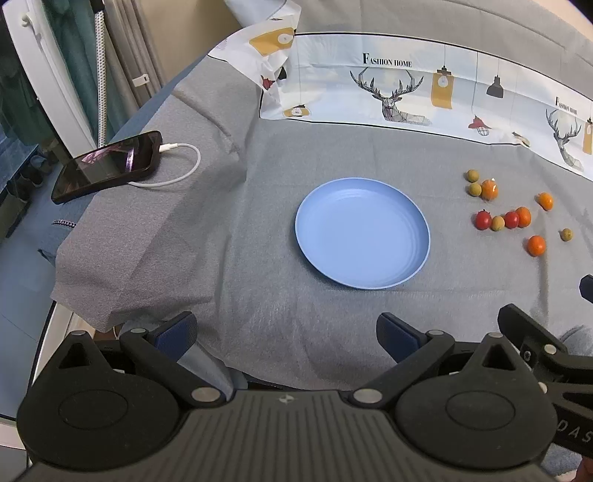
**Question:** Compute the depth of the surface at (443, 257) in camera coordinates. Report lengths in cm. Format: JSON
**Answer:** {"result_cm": 36.6}

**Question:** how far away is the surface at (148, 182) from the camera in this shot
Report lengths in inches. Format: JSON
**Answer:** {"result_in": 10.6}

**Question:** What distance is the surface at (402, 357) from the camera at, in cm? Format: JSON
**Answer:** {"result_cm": 10.8}

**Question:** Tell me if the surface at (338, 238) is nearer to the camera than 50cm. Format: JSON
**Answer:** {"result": true}

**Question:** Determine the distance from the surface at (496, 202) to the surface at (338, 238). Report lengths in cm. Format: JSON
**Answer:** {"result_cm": 33.8}

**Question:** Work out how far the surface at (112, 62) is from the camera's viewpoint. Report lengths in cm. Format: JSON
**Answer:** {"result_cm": 55.8}

